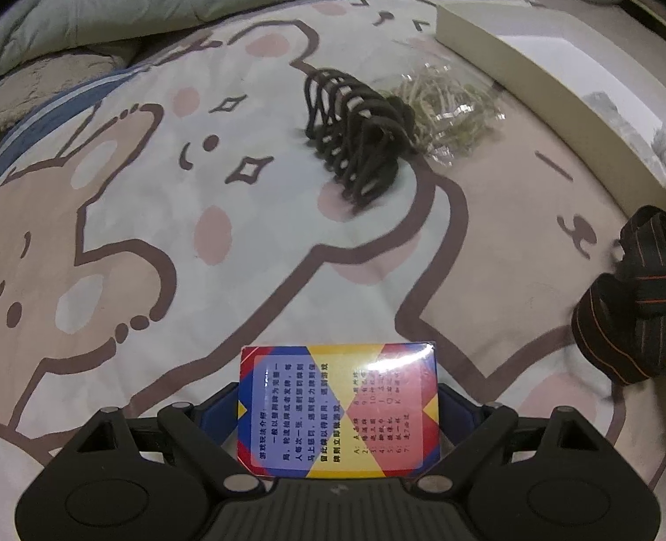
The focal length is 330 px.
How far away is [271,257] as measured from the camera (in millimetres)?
186

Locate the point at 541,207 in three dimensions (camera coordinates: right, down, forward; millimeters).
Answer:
(137, -46, 185)

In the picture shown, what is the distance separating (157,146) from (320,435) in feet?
0.888

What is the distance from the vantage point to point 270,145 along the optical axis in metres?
0.232

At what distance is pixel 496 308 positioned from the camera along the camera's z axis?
6.12 inches

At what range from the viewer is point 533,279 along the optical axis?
16.3 cm

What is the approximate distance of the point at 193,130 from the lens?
25.4cm

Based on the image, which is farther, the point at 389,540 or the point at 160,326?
the point at 160,326

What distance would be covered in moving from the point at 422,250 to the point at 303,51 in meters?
0.252

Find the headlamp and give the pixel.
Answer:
(634,307)

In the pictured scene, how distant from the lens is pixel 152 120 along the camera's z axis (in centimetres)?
26.8

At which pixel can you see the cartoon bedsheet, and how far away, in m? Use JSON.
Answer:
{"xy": [163, 210], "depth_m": 0.216}

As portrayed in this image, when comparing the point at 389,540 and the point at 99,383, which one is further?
the point at 99,383

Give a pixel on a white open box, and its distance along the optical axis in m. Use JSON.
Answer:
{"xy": [537, 78], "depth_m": 0.203}

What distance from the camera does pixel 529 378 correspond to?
13.6 cm

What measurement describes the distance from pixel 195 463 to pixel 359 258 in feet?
0.439

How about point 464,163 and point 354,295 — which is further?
point 464,163

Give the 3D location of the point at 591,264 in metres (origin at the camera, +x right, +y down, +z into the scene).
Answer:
(0.165, -0.010, 0.165)

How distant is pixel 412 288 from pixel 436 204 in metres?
0.059

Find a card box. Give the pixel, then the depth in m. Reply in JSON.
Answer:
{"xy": [339, 413], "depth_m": 0.122}

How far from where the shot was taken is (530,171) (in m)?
0.199
